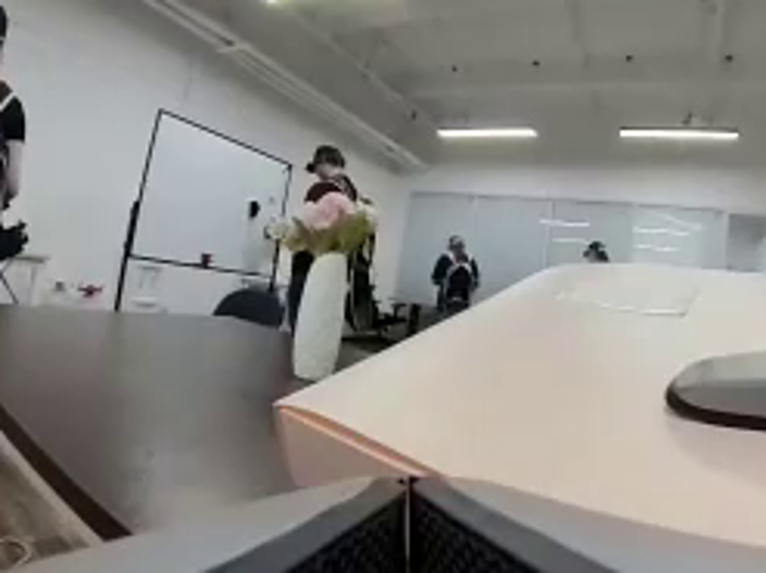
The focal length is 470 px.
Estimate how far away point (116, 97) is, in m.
3.43
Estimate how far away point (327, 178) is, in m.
3.02
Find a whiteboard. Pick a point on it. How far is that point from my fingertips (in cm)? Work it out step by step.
Where the fingertips would meet: at (438, 456), depth ≈ 11.0 cm
Whiteboard: at (206, 181), depth ≈ 294.1 cm
Ahead = object depth − fingertip depth = 294.1 − 11.0 = 283.1 cm
Right of the fingertips ≈ -131.9 cm
Down from the fingertips ≈ -44.8 cm
Distance = √(ahead² + right² + down²) = √(283.1² + (-131.9)² + (-44.8)²) = 315.5 cm
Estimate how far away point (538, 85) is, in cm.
539.1
